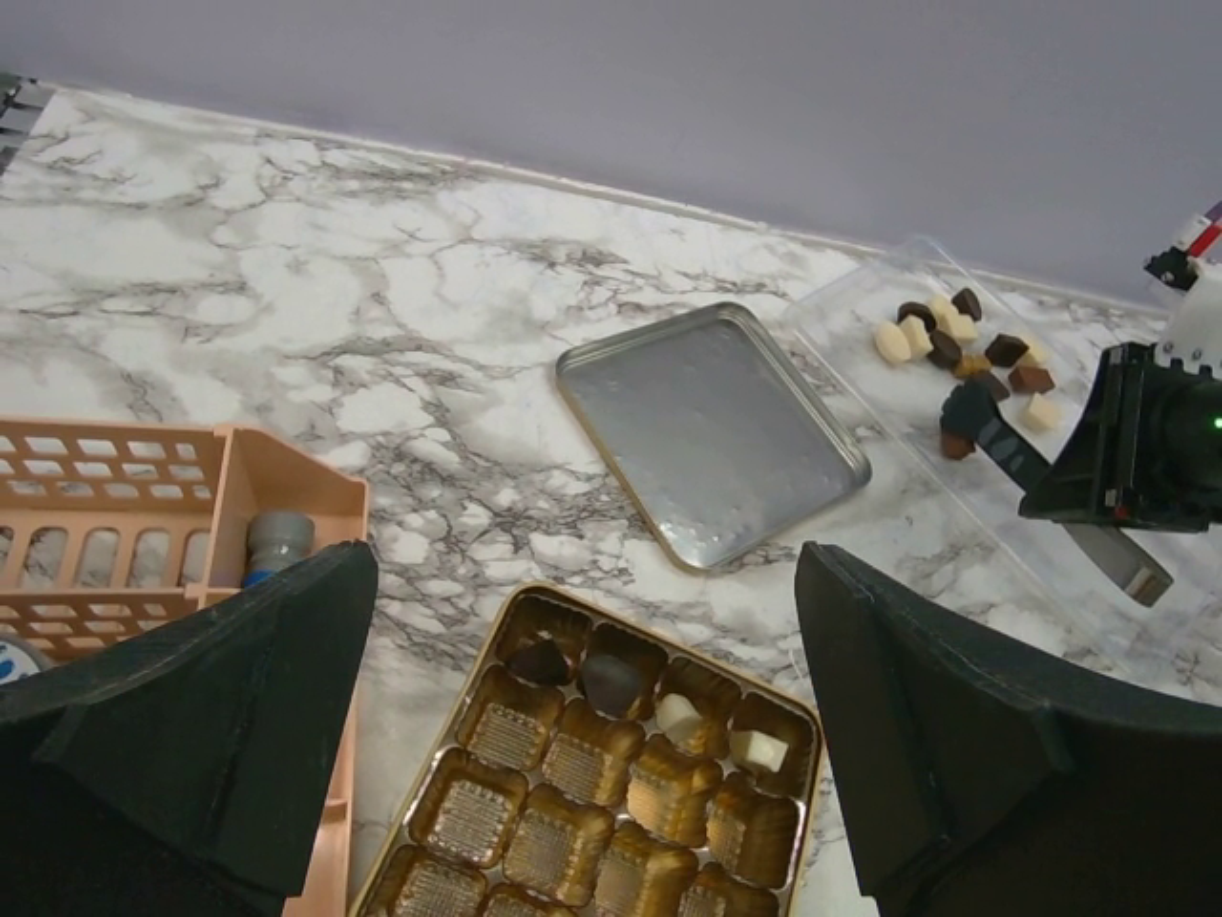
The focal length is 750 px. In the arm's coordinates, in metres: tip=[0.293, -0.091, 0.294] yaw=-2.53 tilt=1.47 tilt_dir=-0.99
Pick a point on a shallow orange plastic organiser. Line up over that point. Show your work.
Shallow orange plastic organiser: at (111, 507)
Going straight down, the gripper lands at: (453, 805)
Offset right in the image ≈ -0.197 m
Offset up in the image ≈ 0.136 m
Image right, in the arm's axes = (cos(yaw), sin(yaw)) = (cos(-2.53), sin(-2.53)) = (-0.819, -0.574)
Image up, in the arm's axes = (-sin(yaw), cos(yaw)) = (0.574, -0.819)
Move = offset right * image right + offset up * image up = -0.197 * (-0.819, -0.574) + 0.136 * (0.574, -0.819) = (0.239, 0.002) m
New position = tip + move = (0.293, -0.091) + (0.239, 0.002) = (0.532, -0.089) m
Distance to move = sqrt(0.239^2 + 0.002^2) = 0.239 m
Lined up before moving (within 0.02 m)? 0.239 >= 0.02, so no
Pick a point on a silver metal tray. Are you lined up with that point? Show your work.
Silver metal tray: at (715, 434)
Going straight down, the gripper lands at: (453, 805)
Offset right in the image ≈ 0.156 m
Offset up in the image ≈ 0.257 m
Image right, in the arm's axes = (cos(yaw), sin(yaw)) = (cos(-2.53), sin(-2.53)) = (-0.819, -0.574)
Image up, in the arm's axes = (-sin(yaw), cos(yaw)) = (0.574, -0.819)
Move = offset right * image right + offset up * image up = 0.156 * (-0.819, -0.574) + 0.257 * (0.574, -0.819) = (0.020, -0.300) m
New position = tip + move = (0.293, -0.091) + (0.020, -0.300) = (0.313, -0.391) m
Distance to move = sqrt(0.020^2 + (-0.300)^2) = 0.301 m
Lined up (within 0.02 m)? 0.301 >= 0.02, so no
